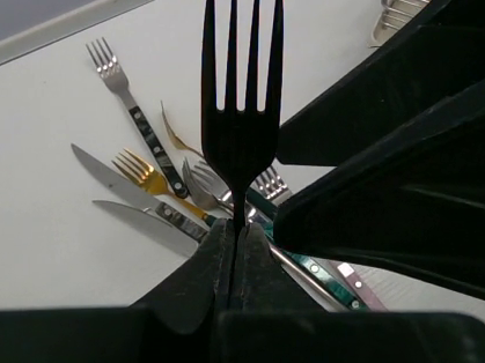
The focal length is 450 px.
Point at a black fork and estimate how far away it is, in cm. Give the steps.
Position in the image: (237, 139)
Edge pixels: (202, 109), (280, 112)
Span in pixels = sqrt((280 - 202)^2 + (112 - 109)^2) = 78 px
Physical span ≈ 2.3 cm
Distance = focal length * physical span / span in pixels = 450 * 2.3 / 78 = 13.3 cm
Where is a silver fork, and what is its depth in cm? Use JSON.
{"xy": [109, 69], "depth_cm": 50.4}
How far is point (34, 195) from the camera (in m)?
0.44
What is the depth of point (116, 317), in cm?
3.6
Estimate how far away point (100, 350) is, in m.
0.03
